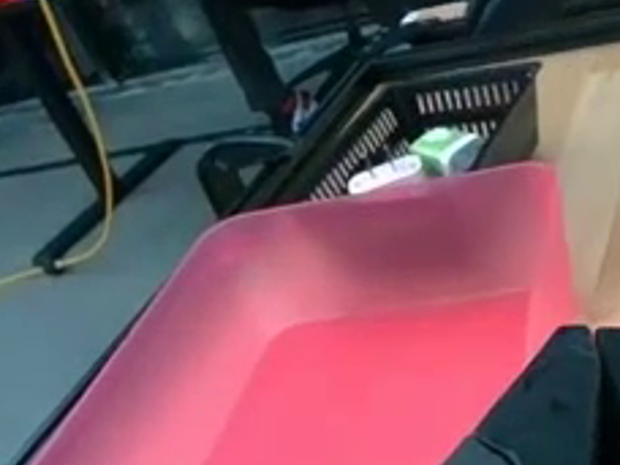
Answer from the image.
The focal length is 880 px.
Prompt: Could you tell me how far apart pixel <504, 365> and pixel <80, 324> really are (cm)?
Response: I get 216.6cm.

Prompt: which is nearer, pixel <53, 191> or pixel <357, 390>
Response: Pixel <357, 390>, I think.

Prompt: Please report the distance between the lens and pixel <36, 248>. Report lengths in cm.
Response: 298.0cm or so.

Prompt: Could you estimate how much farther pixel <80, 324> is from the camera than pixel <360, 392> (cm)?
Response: Pixel <80, 324> is farther by 203.1cm.

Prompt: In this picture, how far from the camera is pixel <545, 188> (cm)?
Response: Depth: 39.0cm.

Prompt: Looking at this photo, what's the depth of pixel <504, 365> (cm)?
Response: 39.1cm, roughly.

